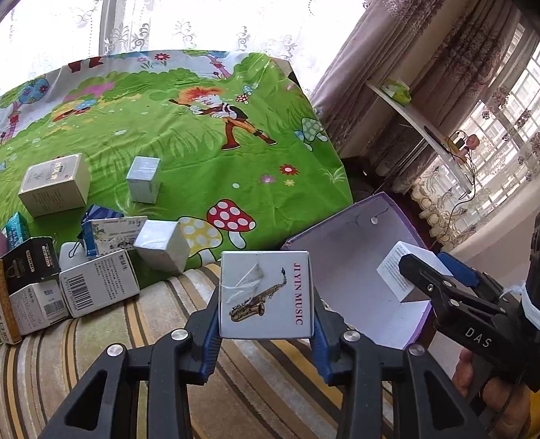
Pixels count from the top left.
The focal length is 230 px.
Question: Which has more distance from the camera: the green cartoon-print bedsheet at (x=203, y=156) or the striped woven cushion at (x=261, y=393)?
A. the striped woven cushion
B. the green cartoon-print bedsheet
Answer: B.

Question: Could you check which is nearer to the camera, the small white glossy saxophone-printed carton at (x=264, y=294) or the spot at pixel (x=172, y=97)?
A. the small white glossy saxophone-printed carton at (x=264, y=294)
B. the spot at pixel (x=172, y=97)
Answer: A.

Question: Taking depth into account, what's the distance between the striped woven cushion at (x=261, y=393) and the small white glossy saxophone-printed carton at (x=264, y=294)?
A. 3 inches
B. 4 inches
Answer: A.

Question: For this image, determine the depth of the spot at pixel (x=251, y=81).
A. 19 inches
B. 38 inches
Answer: A.

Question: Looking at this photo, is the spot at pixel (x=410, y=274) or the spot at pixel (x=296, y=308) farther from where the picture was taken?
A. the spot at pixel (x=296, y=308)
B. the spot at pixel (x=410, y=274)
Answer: B.

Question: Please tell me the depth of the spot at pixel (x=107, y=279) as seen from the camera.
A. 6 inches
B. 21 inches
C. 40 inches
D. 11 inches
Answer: A.

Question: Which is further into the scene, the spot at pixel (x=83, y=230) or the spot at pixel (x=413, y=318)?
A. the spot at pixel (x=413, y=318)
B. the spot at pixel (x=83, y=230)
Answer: A.

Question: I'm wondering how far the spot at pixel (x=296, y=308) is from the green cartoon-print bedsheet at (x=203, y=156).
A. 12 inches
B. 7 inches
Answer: A.

